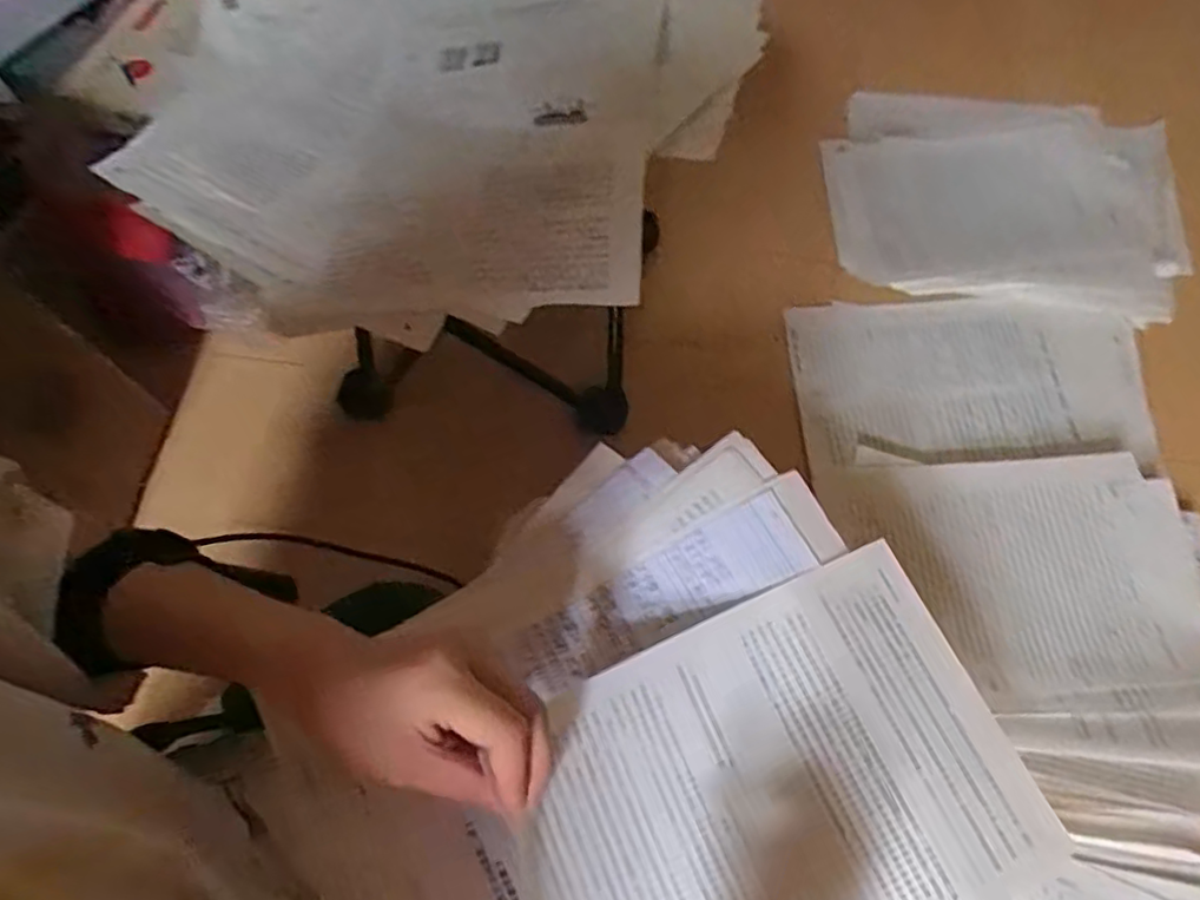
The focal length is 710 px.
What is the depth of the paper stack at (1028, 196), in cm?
74.8
